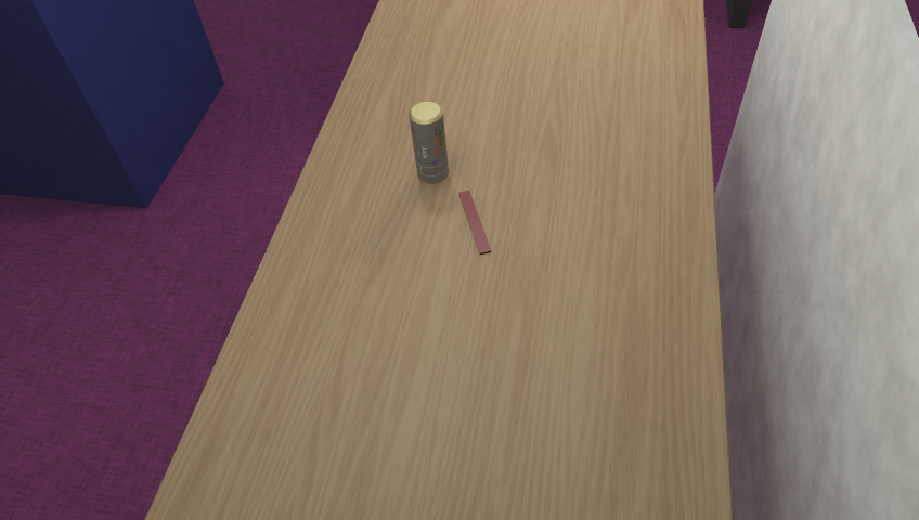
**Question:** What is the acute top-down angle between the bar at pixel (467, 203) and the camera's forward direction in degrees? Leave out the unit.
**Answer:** 10

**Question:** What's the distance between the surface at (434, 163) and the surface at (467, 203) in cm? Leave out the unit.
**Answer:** 8.4

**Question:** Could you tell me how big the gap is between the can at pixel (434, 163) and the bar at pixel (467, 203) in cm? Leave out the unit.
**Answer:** 3.9

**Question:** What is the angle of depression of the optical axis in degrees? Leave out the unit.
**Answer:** 50

